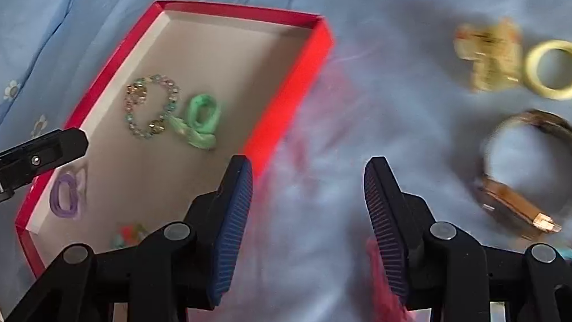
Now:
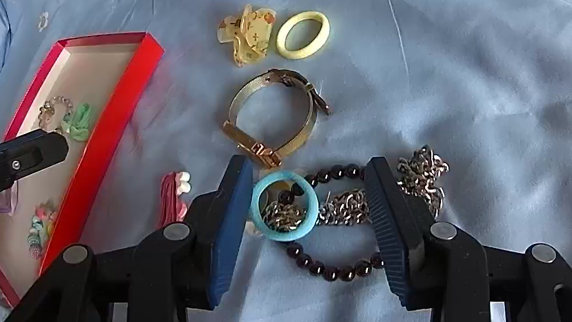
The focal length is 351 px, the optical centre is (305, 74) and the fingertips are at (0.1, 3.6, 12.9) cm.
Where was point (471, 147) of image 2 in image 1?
out of view
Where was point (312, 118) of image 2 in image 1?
out of view
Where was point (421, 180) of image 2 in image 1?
out of view
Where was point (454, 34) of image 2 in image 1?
out of view
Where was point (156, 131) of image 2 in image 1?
[340, 160]
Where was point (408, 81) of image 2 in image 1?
out of view
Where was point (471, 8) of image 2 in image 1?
out of view
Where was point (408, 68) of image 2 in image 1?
out of view
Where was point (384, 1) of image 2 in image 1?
out of view
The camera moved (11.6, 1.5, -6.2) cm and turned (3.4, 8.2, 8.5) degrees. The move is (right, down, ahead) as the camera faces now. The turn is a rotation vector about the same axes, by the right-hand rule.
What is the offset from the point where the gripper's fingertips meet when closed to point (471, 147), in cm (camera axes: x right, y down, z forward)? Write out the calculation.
Same point in image 1: out of view, so can't triangulate
Estimated depth: about 14.8 cm
Right of the camera: about 7.7 cm
Down from the camera: about 3.4 cm
From the fingertips = (right, down, depth) - fingertips = (7.7, 3.4, 14.8) - (0.1, 3.6, 12.9) = (7.6, -0.2, 1.9) cm
Would closing now pinch that exact spot? no
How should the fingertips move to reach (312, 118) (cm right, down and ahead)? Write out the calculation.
Same point in image 1: out of view, so can't triangulate
Estimated depth: about 19.5 cm
Right of the camera = (x - centre x) * depth / focal length = (312 - 305) * 19.5 / 351 = 0.4 cm
Down from the camera = (y - centre y) * depth / focal length = (118 - 74) * 19.5 / 351 = 2.4 cm
From the fingertips = (right, down, depth) - fingertips = (0.4, 2.4, 19.5) - (0.1, 3.6, 12.9) = (0.3, -1.2, 6.6) cm
Would closing now pinch that exact spot? no
